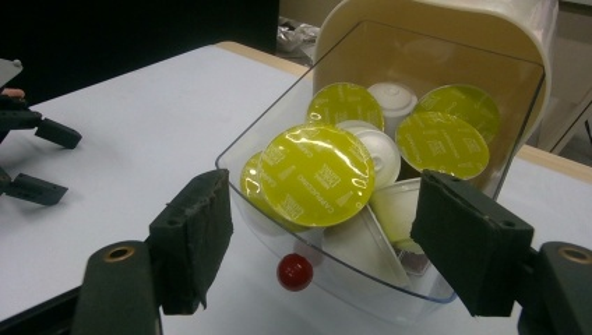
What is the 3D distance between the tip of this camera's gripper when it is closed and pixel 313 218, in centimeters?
2.3

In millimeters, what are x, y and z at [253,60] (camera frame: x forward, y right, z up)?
(586, -81, 206)

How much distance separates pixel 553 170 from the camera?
1.293 ft

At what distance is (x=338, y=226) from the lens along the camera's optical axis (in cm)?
14.6

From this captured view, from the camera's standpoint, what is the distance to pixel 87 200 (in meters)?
0.31

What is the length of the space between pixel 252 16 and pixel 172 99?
95.7 cm

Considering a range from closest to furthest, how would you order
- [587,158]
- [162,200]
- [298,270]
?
1. [298,270]
2. [162,200]
3. [587,158]

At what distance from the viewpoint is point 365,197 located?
13.3 centimetres

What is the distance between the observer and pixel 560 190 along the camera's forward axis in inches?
14.36

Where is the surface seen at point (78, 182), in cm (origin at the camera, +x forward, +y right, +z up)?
(32.5, -23.4, -1.6)

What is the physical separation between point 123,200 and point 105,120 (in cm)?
16.3

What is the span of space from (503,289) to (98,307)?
8.2 cm

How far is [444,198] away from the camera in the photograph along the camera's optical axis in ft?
0.28

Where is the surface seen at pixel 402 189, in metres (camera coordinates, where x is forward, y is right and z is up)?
(0.152, 0.054, -0.011)

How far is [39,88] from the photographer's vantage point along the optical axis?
0.75 m

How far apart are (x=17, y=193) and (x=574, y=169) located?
657mm

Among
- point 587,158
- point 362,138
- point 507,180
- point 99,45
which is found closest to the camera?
point 362,138

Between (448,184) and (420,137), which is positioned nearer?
(448,184)

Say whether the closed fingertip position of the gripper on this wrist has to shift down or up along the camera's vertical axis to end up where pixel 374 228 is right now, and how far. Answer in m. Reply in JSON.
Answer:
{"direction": "down", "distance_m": 0.022}

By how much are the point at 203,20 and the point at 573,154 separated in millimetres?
1895

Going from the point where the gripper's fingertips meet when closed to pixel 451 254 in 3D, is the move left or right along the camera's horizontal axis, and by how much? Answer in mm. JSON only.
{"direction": "right", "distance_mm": 33}

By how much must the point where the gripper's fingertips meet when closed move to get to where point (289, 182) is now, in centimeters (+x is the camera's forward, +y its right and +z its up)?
(2.5, -1.1, 0.0)

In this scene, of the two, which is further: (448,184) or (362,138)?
(362,138)

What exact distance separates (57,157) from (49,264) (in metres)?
0.15

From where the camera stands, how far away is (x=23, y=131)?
0.38 metres

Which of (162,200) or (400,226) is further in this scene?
(162,200)

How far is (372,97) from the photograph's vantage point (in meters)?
0.20
